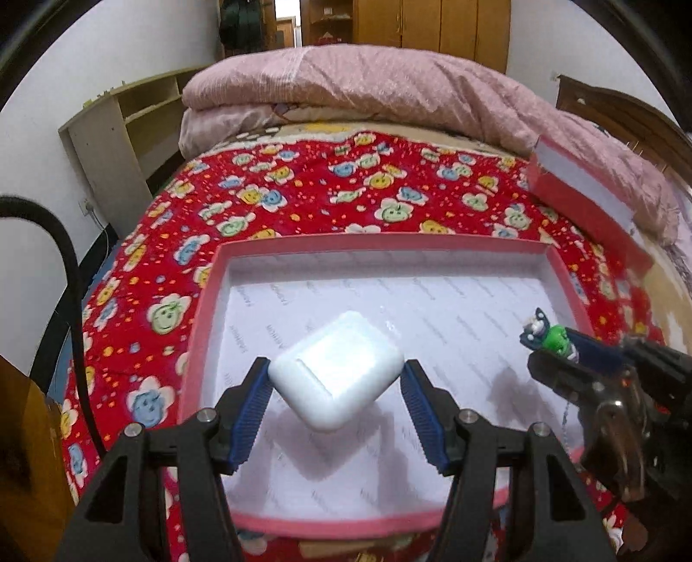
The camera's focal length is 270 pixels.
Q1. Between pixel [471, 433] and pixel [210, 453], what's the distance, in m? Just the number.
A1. 0.079

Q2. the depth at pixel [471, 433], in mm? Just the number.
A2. 65

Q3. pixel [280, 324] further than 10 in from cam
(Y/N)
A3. N

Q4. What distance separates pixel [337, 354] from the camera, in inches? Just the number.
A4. 4.2

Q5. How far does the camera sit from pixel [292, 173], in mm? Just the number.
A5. 315

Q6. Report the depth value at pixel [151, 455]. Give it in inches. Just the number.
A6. 2.3

